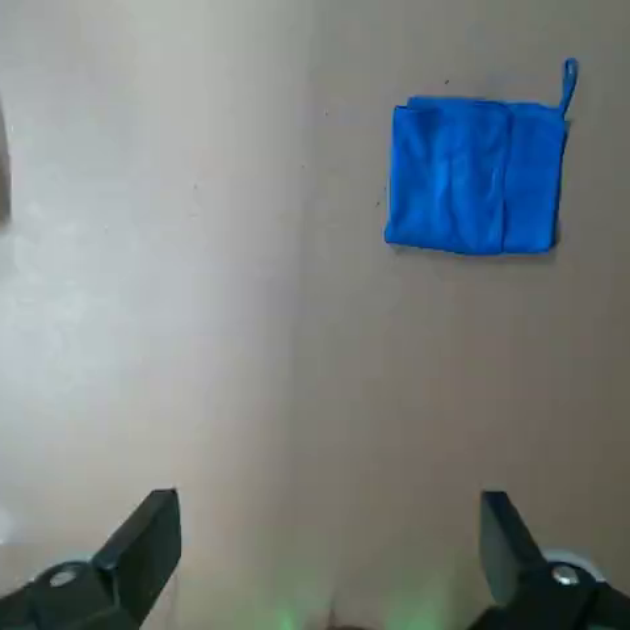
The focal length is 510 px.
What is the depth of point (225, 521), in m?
0.622
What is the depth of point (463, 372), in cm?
56.6
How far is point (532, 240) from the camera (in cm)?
51.9
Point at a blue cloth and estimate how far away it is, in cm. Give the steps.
Pixel: (474, 187)
Edge pixels: (392, 147), (561, 159)
Span in the image = √((561 − 392)² + (159 − 147)²) = 169 px
Physical span ≈ 16.9 cm
Distance from the camera = focal length × physical span / span in the image = 510 × 16.9 / 169 = 51.0 cm
